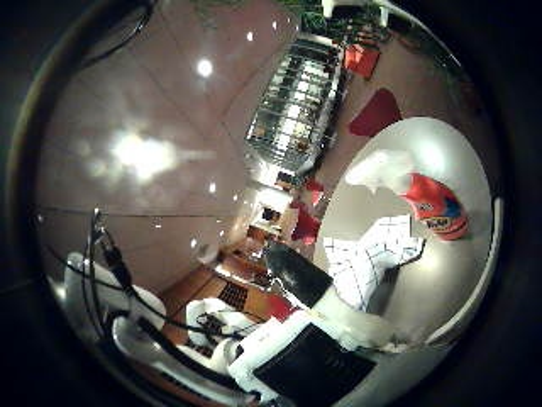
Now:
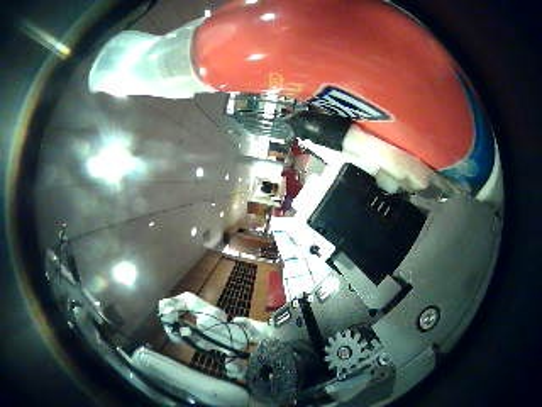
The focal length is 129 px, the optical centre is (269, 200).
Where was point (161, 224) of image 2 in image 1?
[165, 228]
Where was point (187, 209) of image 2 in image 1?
[192, 220]
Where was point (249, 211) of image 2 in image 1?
[249, 234]
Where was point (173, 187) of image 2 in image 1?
[186, 196]
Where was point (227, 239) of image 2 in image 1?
[222, 259]
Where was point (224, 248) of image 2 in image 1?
[217, 266]
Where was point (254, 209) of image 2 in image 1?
[254, 234]
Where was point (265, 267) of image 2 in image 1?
[255, 293]
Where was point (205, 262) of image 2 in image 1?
[196, 276]
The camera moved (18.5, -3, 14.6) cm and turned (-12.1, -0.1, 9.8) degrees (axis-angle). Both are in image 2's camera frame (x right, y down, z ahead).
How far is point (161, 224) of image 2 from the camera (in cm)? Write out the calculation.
In image 1: (165, 228)
Lens distortion: too large to triangulate
Estimated depth ~ 217.8 cm
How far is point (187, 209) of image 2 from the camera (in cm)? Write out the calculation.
In image 1: (192, 220)
Lens distortion: too large to triangulate
Estimated depth ~ 298.6 cm
